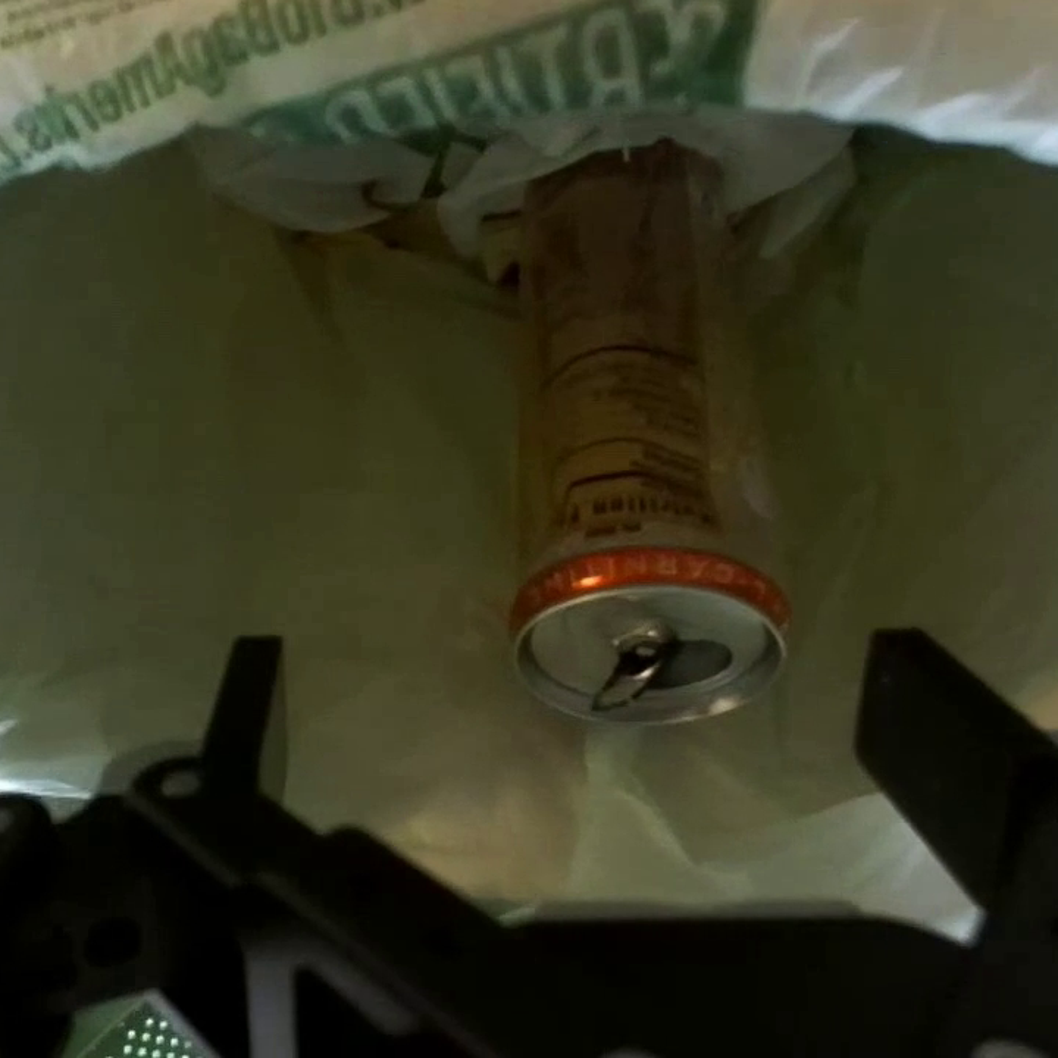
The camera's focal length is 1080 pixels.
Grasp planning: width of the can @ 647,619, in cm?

Approx. 4.9 centimetres

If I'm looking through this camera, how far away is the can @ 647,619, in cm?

Approx. 20.8 centimetres

